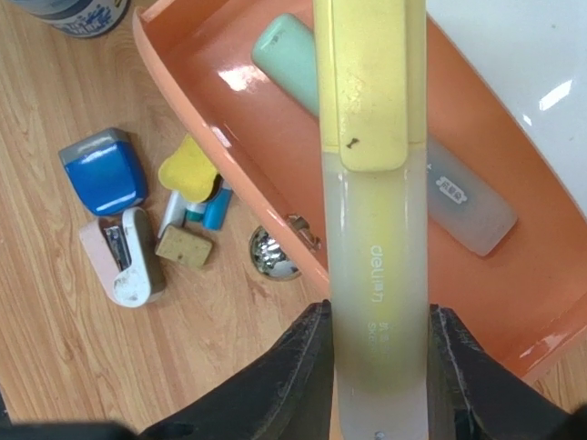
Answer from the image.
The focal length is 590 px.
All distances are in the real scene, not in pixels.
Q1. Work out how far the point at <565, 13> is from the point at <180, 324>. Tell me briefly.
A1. ~34.6 cm

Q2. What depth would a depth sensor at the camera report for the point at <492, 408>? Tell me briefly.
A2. Estimated at 7.7 cm.

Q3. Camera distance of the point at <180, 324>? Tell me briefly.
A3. Maybe 43.2 cm.

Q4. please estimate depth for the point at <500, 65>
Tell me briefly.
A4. I'd say 15.3 cm.

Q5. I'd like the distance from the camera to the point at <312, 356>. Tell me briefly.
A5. About 10.6 cm.

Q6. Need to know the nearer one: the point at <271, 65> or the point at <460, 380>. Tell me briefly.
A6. The point at <460, 380>, it seems.

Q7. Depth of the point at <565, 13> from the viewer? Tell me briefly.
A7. 15.1 cm from the camera.

